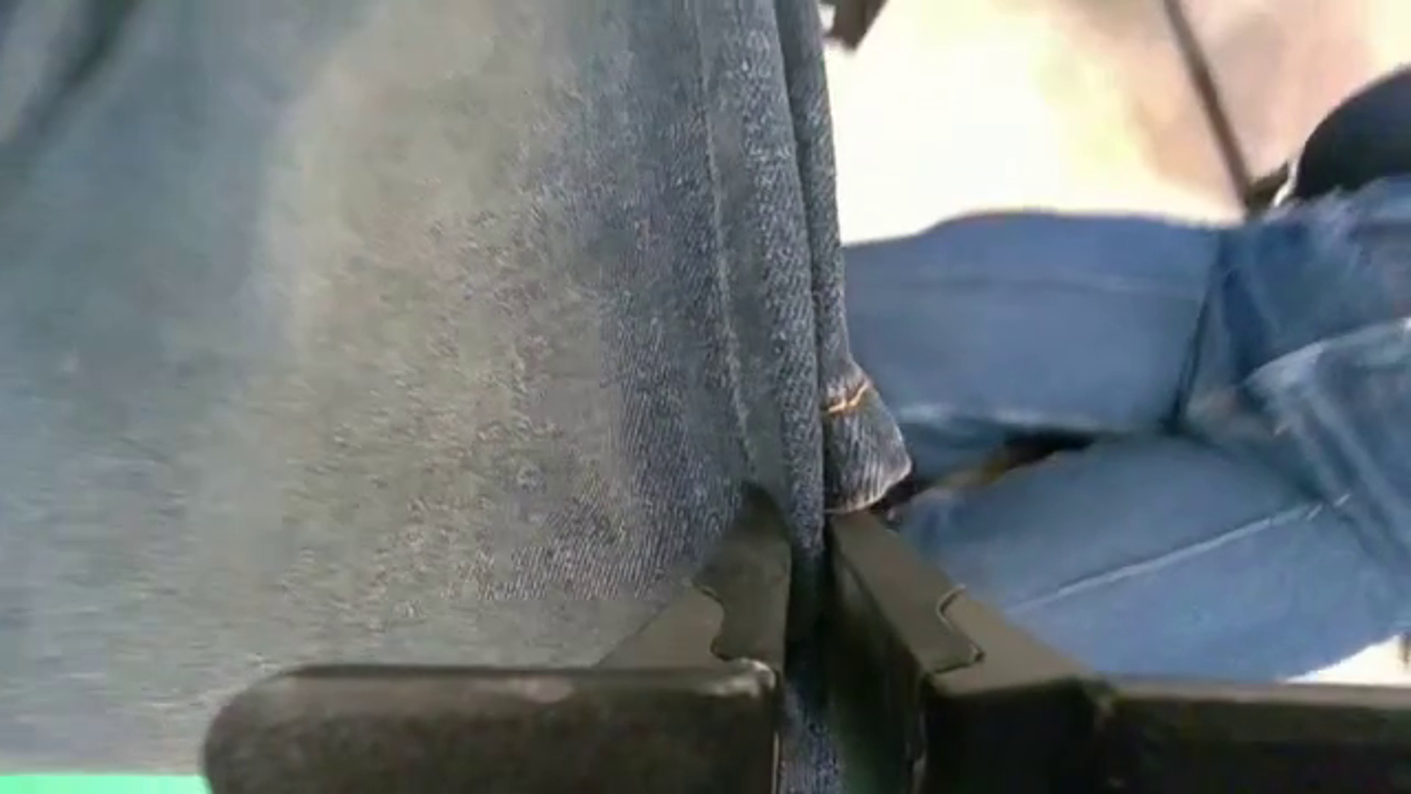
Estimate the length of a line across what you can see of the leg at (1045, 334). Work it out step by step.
True span ~ 19.6 cm
Endpoints: (1018, 215), (1067, 430)
Span in the image = sqrt((1067 - 1018)**2 + (430 - 215)**2) = 221 px
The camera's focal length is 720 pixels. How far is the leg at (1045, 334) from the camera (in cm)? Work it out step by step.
Distance = focal length * true span / span in the image = 720 * 19.6 / 221 = 63.9 cm
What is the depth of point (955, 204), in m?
1.498
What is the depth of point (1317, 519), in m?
0.489
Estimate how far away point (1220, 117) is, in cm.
188.4
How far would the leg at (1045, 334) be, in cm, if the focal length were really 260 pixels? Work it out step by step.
Distance = focal length * true span / span in the image = 260 * 19.6 / 221 = 23.1 cm
